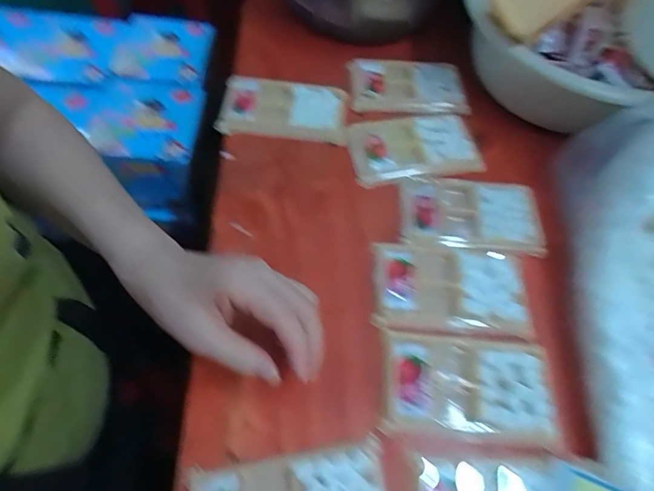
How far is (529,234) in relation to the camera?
0.408m

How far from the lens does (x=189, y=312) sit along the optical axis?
0.266 meters

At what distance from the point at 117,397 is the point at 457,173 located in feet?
1.557

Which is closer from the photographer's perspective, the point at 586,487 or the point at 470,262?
the point at 586,487

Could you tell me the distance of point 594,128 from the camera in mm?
411

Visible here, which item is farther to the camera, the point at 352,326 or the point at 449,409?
the point at 352,326

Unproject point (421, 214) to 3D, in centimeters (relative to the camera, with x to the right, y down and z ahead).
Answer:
(9.3, -3.1, 40.9)

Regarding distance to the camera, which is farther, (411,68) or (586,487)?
(411,68)

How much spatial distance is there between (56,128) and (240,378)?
0.256 meters

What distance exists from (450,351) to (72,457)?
0.338 metres

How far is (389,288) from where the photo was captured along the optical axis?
1.206 ft

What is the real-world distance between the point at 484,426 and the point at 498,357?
56mm

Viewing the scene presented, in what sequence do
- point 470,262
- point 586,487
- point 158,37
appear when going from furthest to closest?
point 158,37 → point 470,262 → point 586,487

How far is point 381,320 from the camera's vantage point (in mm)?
358

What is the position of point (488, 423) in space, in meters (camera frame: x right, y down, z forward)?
(0.125, 0.137, 0.321)

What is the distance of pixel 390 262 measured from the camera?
38.0 centimetres

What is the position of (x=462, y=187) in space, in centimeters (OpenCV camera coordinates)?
(14.0, -6.1, 43.0)

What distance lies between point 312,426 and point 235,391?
67mm

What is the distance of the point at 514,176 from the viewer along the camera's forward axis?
0.472 metres

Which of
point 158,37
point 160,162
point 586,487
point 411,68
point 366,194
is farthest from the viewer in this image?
point 158,37

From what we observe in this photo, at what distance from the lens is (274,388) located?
1.096ft

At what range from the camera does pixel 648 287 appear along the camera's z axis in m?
0.364

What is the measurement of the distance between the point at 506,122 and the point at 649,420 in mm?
334
